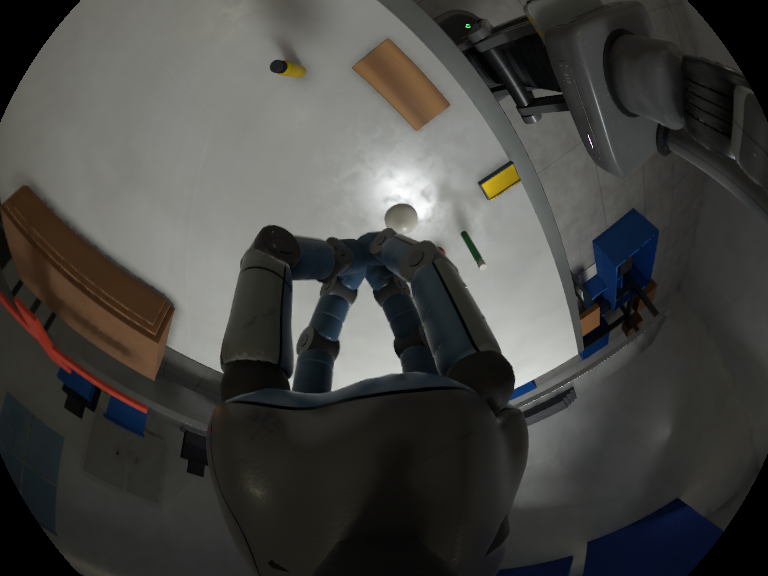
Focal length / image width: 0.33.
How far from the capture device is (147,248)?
46.7 centimetres

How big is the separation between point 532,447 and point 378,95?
5.514 meters

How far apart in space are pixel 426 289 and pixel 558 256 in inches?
30.67

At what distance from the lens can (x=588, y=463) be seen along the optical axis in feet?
8.612

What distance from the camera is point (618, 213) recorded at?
1.466m

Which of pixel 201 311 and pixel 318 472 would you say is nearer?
pixel 318 472

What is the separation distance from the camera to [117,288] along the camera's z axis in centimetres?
44.5

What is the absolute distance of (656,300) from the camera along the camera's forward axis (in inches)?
106.22

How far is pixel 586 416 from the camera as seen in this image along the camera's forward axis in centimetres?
315.1

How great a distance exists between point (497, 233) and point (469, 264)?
0.109 metres

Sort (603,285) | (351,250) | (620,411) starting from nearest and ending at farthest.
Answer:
(351,250)
(603,285)
(620,411)

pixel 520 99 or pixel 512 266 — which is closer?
pixel 520 99

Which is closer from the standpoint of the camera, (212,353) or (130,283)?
(130,283)

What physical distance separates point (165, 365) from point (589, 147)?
176.80 inches

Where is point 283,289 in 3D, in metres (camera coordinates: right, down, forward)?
(-0.025, 0.000, 0.060)

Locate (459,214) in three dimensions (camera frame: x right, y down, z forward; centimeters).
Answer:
(16.3, -15.9, 51.3)

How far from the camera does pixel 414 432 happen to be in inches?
1.13

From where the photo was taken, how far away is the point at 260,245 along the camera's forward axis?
0.208ft

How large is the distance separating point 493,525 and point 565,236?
2.204 meters

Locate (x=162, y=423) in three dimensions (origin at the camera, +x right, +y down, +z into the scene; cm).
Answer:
(-350.3, 214.3, 246.7)

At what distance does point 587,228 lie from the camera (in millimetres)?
1580

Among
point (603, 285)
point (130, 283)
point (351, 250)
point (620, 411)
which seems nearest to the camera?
point (351, 250)

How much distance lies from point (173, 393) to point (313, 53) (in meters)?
4.809
